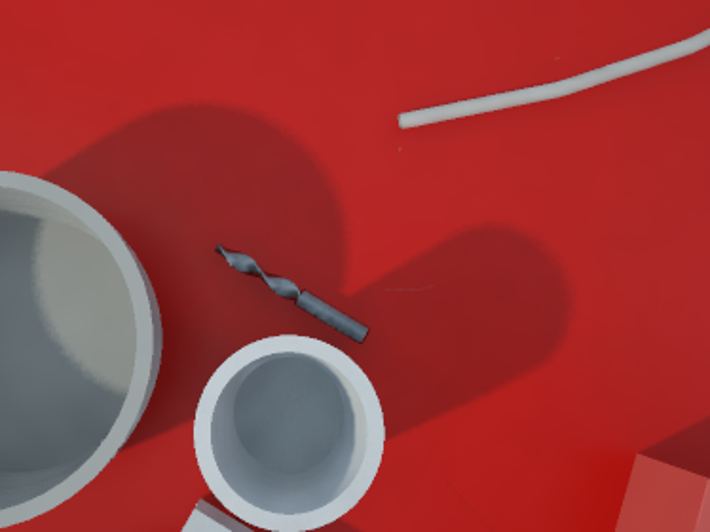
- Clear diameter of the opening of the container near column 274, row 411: 4.5 cm
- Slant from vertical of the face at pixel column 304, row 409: 90 deg
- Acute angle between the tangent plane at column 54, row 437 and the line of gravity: 90 deg
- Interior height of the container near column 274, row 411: 5.2 cm
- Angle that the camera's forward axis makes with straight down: 7 deg
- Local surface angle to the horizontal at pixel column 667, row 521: 90 deg
